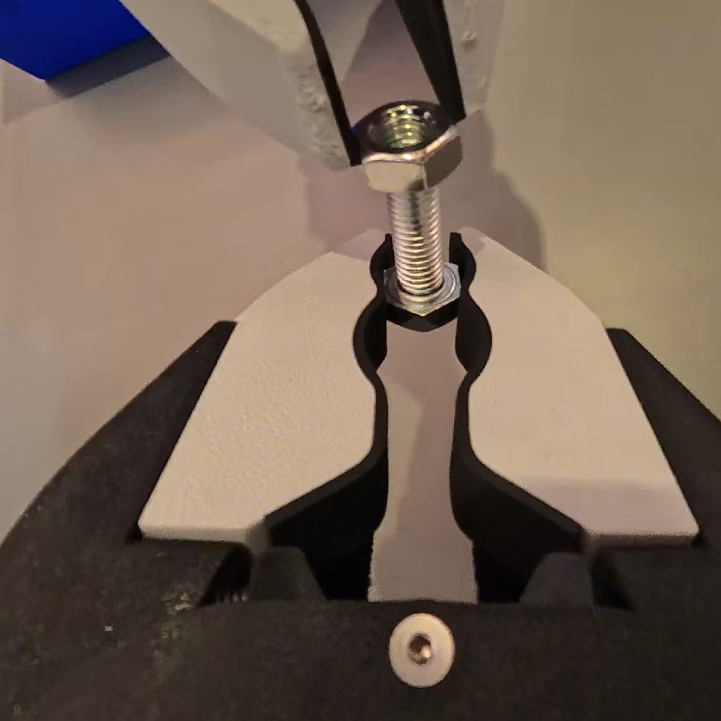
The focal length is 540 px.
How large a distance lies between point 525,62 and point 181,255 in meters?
0.21

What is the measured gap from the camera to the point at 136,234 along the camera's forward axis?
0.32 metres

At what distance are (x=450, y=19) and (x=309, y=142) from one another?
28mm

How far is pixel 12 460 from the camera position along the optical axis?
1.088 ft

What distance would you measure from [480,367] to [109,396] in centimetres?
26.6

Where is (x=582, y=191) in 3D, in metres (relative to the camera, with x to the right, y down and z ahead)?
(0.102, -0.078, 0.228)

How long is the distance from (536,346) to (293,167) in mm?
234

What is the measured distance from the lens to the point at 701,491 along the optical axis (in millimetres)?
67

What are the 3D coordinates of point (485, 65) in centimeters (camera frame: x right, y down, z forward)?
(2.0, -4.7, 7.8)

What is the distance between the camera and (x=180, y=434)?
0.08 m

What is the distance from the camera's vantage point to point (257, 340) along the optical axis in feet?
0.31

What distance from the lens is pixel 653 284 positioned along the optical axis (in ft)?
0.70

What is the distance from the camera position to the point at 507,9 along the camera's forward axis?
0.25 m

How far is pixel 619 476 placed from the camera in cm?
7.0

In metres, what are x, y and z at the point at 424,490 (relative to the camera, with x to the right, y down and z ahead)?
(0.029, 0.052, 0.242)

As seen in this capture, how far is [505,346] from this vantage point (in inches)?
3.51

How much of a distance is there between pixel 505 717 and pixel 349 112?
0.926 ft
